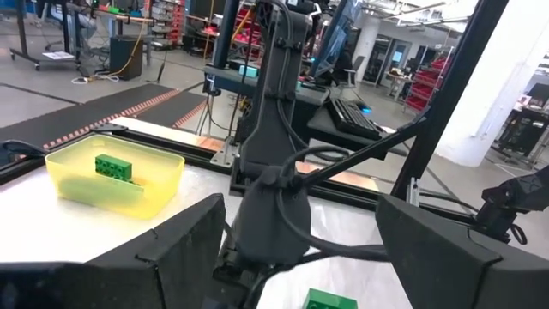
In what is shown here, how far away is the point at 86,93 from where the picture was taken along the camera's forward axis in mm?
3006

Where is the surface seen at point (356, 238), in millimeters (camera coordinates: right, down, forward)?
(153, 157, 535)

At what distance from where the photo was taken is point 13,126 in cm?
206.8

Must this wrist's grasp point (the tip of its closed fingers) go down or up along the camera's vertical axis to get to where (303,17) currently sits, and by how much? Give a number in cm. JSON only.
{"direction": "up", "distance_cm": 18.5}

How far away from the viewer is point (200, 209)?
9.0 centimetres

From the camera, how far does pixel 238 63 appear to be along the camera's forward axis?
1074 mm

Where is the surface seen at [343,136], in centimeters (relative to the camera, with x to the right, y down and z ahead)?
(22.5, -7.0, 93.9)

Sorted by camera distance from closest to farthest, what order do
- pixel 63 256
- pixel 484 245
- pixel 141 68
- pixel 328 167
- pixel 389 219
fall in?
1. pixel 484 245
2. pixel 389 219
3. pixel 63 256
4. pixel 328 167
5. pixel 141 68

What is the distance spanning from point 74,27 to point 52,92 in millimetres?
1258

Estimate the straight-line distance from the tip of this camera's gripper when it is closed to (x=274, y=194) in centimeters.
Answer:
12.0

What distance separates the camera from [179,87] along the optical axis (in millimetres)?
3958

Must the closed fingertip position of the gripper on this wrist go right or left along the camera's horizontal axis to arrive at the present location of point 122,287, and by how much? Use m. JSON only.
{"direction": "left", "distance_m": 0.037}

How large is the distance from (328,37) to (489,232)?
0.654m

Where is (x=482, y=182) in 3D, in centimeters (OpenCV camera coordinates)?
(245.0, 30.6, 327.9)

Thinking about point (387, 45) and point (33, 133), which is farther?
point (387, 45)

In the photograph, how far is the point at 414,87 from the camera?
15.054 feet

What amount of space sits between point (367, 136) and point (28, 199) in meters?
0.879

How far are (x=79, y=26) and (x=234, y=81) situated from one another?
3.720 m

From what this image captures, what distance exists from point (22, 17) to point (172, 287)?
4.840 m

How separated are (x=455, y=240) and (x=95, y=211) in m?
0.500

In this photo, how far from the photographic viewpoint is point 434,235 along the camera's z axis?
2.88 inches

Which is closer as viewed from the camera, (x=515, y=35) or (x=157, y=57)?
(x=515, y=35)

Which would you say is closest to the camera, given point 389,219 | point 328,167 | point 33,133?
point 389,219

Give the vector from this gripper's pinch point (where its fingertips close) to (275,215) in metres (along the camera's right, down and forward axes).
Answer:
(-0.011, 0.028, 0.114)

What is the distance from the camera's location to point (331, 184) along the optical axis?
680mm

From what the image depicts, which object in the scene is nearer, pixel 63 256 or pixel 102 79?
pixel 63 256

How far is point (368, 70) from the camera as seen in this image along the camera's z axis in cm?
467.5
